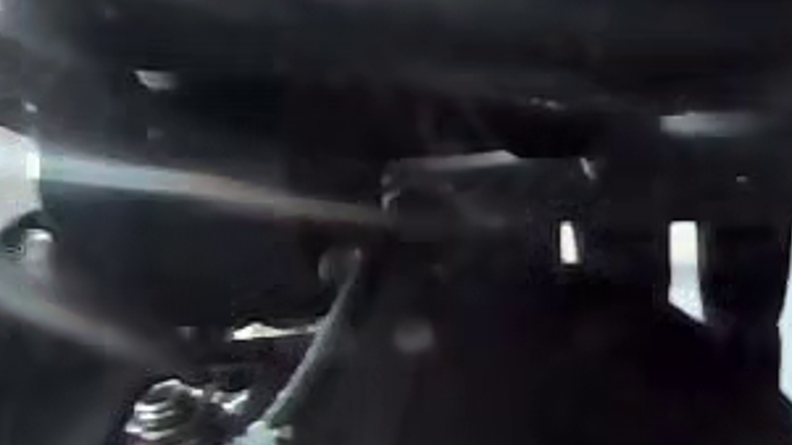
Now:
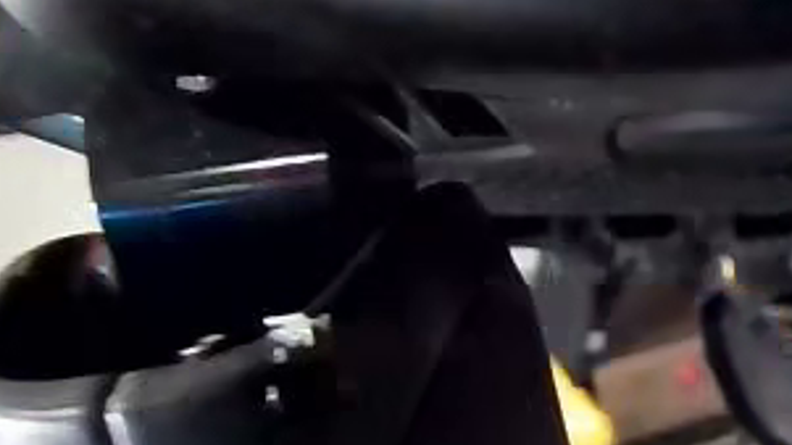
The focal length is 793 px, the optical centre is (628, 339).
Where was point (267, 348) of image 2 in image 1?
on the gripper
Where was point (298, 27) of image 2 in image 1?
on the gripper
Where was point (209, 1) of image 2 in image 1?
on the gripper
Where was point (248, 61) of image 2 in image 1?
on the gripper
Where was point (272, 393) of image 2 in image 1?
on the gripper
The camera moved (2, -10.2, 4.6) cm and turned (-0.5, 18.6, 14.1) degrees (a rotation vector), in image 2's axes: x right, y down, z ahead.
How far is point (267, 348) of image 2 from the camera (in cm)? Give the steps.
Same point in image 1: it moves with the camera, so can't triangulate
Depth ≈ 5.1 cm
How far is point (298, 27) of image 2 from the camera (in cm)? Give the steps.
Same point in image 1: it moves with the camera, so can't triangulate
Depth ≈ 5.6 cm
